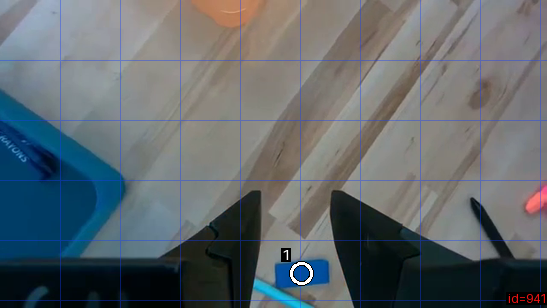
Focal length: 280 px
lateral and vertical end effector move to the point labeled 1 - right 1 in / down 5 in
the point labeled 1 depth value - 10 in
